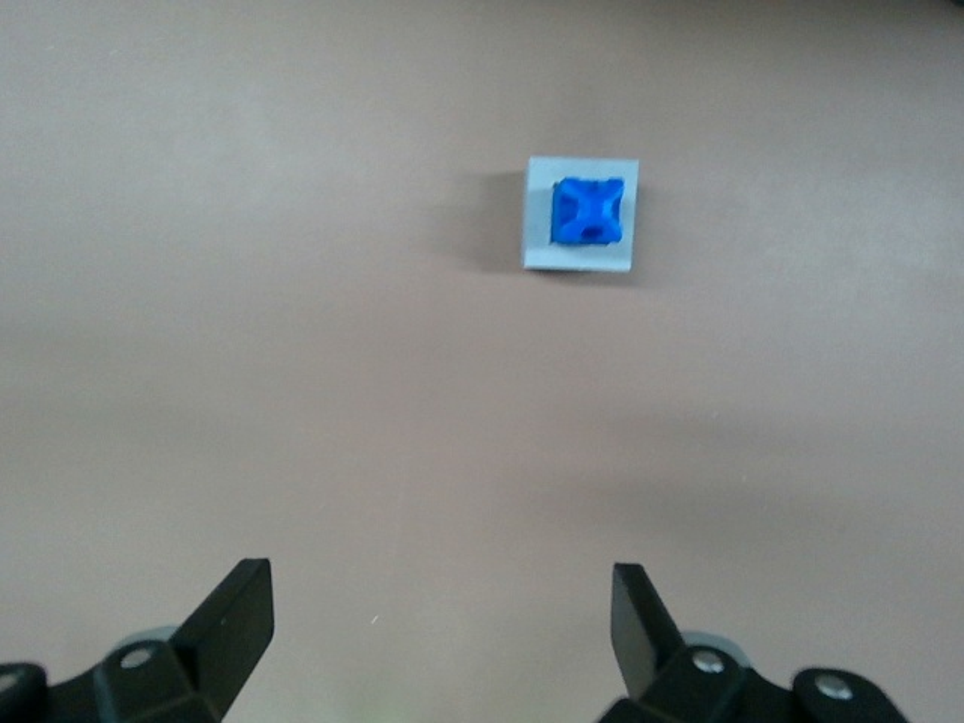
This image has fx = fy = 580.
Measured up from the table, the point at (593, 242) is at 8.4 cm.
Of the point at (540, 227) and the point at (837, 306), the point at (540, 227) is higher.
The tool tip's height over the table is 44.0 cm.
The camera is 58.3 cm above the table.
